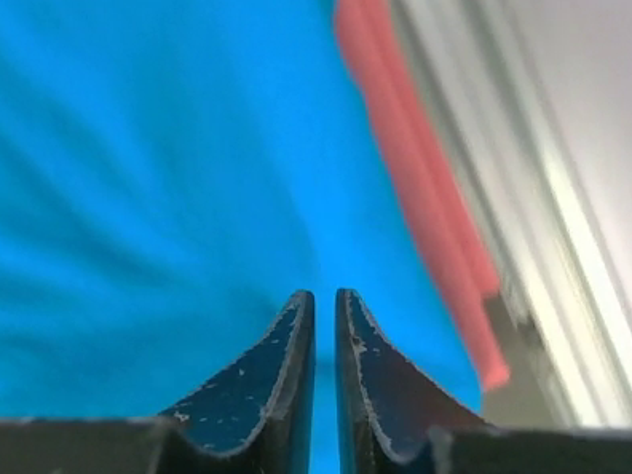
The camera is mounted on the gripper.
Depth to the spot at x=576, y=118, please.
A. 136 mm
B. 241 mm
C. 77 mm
B
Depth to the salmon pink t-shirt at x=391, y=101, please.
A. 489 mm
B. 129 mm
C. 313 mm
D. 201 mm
D
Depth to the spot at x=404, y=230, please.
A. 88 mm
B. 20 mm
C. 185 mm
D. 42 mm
C
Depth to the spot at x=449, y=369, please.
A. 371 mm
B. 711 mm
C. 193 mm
C
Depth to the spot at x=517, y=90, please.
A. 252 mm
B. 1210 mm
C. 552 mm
A
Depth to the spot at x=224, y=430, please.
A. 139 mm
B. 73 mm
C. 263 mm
B
